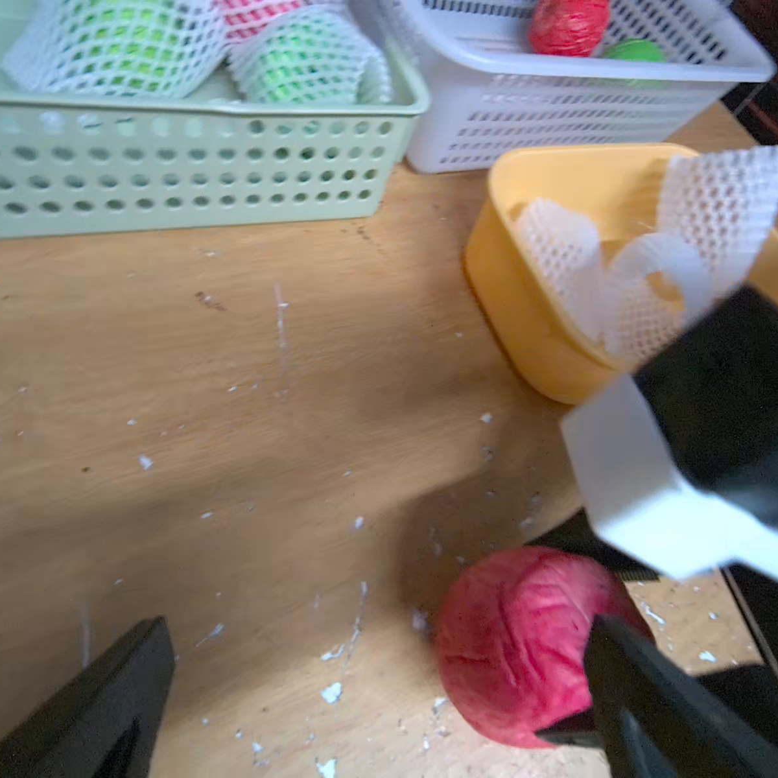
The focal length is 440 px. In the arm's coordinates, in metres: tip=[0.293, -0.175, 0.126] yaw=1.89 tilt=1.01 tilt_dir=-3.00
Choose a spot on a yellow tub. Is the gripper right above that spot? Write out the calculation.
Yellow tub: at (603, 182)
Spot straight below the gripper: (297, 649)
Gap right in the image: about 0.207 m
Gap up in the image: about 0.302 m
Image right, in the arm's axes = (cos(yaw), sin(yaw)) = (cos(1.89), sin(1.89)) = (-0.314, 0.949)
Image up, in the arm's axes = (-sin(yaw), cos(yaw)) = (-0.949, -0.314)
Move = gap right * image right + gap up * image up = 0.207 * (-0.314, 0.949) + 0.302 * (-0.949, -0.314) = (-0.352, 0.102) m
Goal = tip + move = (0.293, -0.175) + (-0.352, 0.102) = (-0.059, -0.073) m
Distance to move = sqrt((-0.352)^2 + 0.102^2) = 0.366 m
Lined up (within 0.02 m)? 0.366 >= 0.02, so no
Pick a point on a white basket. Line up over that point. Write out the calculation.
White basket: at (513, 98)
Spot straight below the gripper: (297, 649)
Gap right in the image: about 0.102 m
Gap up in the image: about 0.293 m
Image right, in the arm's axes = (cos(yaw), sin(yaw)) = (cos(1.89), sin(1.89)) = (-0.314, 0.949)
Image up, in the arm's axes = (-sin(yaw), cos(yaw)) = (-0.949, -0.314)
Move = gap right * image right + gap up * image up = 0.102 * (-0.314, 0.949) + 0.293 * (-0.949, -0.314) = (-0.310, 0.005) m
Goal = tip + move = (0.293, -0.175) + (-0.310, 0.005) = (-0.017, -0.170) m
Distance to move = sqrt((-0.310)^2 + 0.005^2) = 0.310 m
Lined up before the move (within 0.02 m)? 0.310 >= 0.02, so no
